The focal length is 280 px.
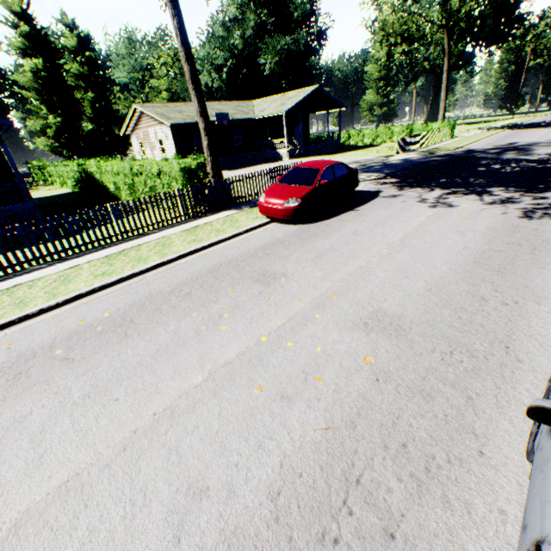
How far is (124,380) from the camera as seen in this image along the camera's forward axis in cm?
388

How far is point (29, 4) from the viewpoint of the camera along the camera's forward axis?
3959 centimetres

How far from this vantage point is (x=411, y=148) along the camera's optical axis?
24.9 meters

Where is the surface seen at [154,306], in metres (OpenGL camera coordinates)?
(-2.47, -0.62, -5.62)

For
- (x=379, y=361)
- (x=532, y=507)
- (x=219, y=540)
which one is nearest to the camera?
(x=532, y=507)

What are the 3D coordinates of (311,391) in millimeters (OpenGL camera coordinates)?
(440, -1426, -3393)

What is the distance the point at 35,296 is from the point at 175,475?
6.03 meters

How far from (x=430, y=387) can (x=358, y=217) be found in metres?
7.01

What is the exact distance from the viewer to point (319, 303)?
5055 millimetres

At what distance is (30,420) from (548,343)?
6785 millimetres

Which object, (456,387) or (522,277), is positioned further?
(522,277)

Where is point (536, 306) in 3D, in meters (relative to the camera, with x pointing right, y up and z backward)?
(4.12, -0.50, -4.34)

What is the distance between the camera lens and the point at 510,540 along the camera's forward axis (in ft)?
6.75

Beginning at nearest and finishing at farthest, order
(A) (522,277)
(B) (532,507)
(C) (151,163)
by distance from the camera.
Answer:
1. (B) (532,507)
2. (A) (522,277)
3. (C) (151,163)

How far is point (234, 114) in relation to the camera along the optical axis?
97.3 ft

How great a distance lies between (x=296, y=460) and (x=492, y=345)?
304 centimetres

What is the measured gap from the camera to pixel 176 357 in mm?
4184

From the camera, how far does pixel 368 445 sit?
109 inches

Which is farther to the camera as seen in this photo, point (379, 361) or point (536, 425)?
point (379, 361)

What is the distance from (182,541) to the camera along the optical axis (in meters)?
2.25

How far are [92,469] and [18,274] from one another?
24.9 ft

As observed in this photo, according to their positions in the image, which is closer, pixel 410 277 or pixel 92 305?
pixel 410 277

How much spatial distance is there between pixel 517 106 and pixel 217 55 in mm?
71903
